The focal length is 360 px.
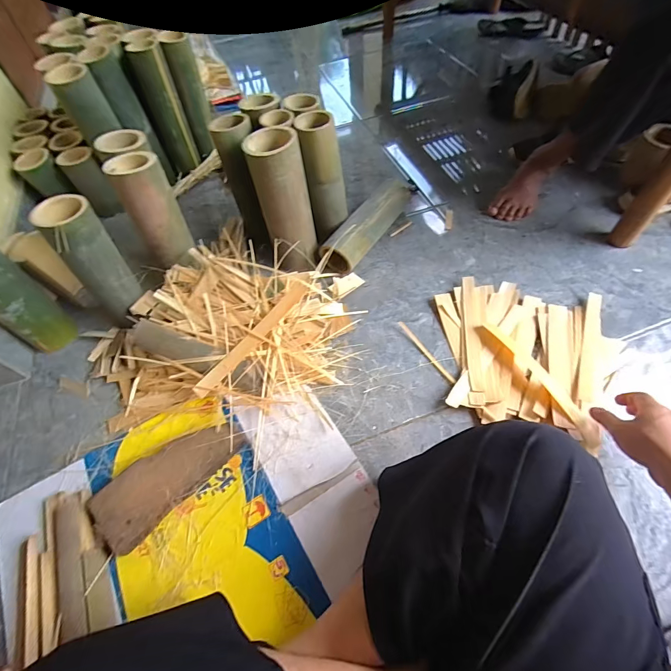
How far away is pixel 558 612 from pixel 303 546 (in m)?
0.332

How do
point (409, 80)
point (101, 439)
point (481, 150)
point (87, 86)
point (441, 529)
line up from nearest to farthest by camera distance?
point (441, 529) < point (101, 439) < point (87, 86) < point (481, 150) < point (409, 80)

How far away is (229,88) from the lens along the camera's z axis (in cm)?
140.1

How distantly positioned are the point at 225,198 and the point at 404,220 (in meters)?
0.521

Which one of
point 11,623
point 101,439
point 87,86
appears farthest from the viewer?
point 87,86

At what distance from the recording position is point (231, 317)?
0.685 m

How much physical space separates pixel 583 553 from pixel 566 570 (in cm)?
2.2

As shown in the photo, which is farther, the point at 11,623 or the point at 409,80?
the point at 409,80

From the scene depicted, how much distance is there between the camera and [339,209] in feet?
2.754

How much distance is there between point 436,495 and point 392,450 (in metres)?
0.206

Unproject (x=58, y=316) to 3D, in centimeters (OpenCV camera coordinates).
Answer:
(-57.7, -4.0, 75.5)

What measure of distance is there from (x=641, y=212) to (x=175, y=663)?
3.490 feet

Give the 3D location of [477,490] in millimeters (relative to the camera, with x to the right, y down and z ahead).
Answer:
(144, 158, 369)

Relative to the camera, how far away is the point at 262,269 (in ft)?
2.406

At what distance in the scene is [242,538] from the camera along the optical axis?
55.0 centimetres

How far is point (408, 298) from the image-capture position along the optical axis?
2.590ft

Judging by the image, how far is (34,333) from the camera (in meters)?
0.729

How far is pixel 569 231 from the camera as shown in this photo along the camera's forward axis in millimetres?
871

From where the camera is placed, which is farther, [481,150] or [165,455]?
[481,150]

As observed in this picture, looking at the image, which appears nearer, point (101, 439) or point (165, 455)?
point (165, 455)

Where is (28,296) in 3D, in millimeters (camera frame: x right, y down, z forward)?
(-574, -73, 679)

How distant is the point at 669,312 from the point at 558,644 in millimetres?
711

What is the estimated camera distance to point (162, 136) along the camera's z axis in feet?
3.211
